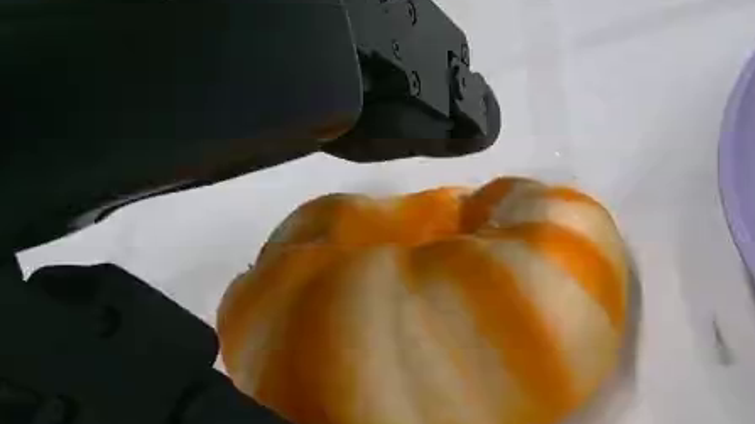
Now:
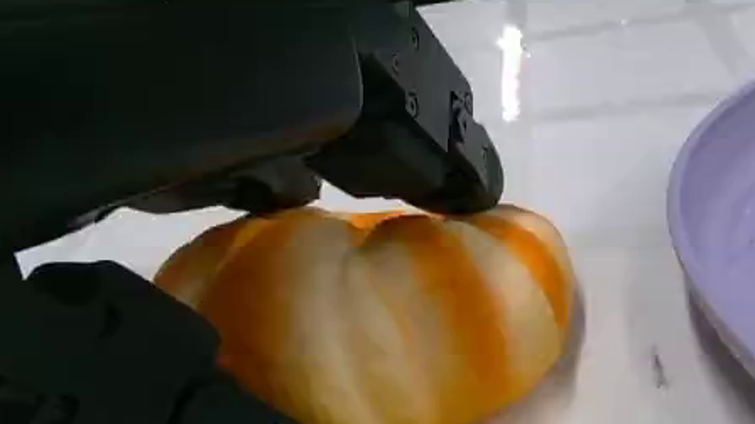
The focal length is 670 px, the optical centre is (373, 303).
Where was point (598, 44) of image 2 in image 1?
out of view
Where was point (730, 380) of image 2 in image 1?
out of view
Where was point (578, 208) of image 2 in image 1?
[620, 156]
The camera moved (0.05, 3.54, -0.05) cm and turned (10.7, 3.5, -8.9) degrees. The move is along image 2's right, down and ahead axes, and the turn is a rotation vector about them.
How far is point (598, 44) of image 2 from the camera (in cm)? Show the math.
In image 1: out of view, so can't triangulate
Depth ≈ 31.4 cm
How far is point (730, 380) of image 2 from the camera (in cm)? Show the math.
In image 1: out of view, so can't triangulate
Depth ≈ 15.0 cm
